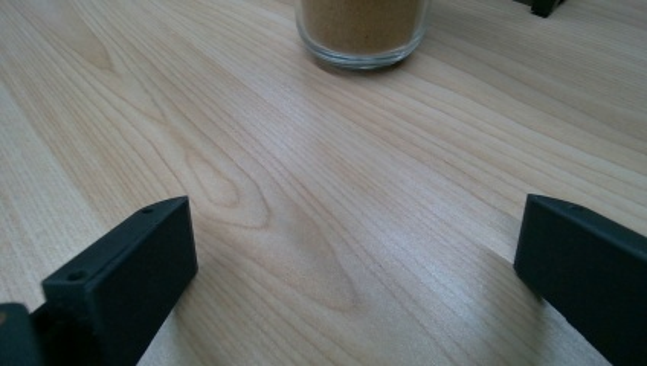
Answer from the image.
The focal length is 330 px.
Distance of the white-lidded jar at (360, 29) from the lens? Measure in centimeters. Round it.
14 cm
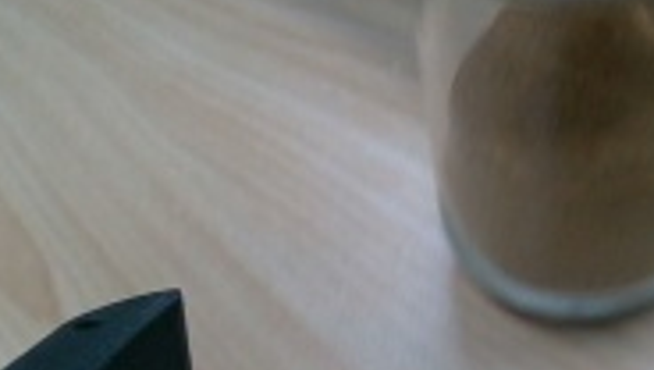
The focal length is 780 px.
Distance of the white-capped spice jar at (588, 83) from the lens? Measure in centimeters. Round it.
13 cm
